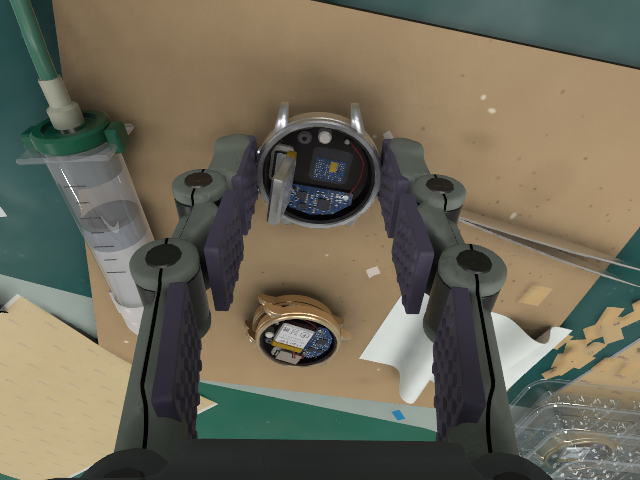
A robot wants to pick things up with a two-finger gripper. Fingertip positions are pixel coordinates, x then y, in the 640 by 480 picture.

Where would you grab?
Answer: [[223, 313], [370, 319]]

